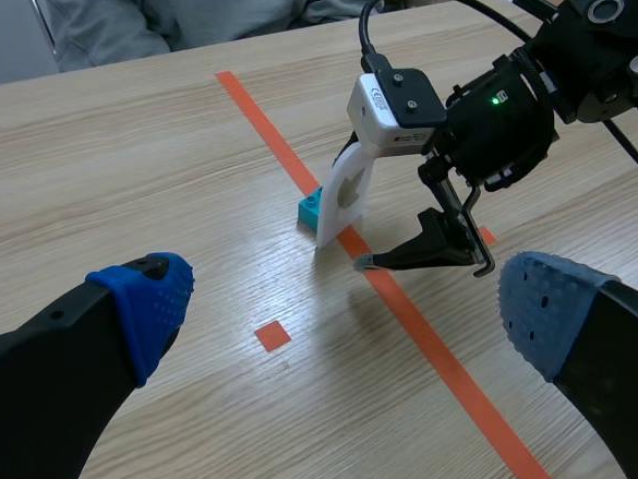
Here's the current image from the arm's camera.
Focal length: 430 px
the point at x=67, y=26 z distance from camera:
650mm
the point at x=417, y=253 camera distance:
285mm
true distance the point at x=417, y=253 to the point at x=67, y=26:
668mm
straight-line distance the point at x=500, y=174 to the point at x=465, y=49:
395mm
the point at x=462, y=70 z distance from camera:
571mm
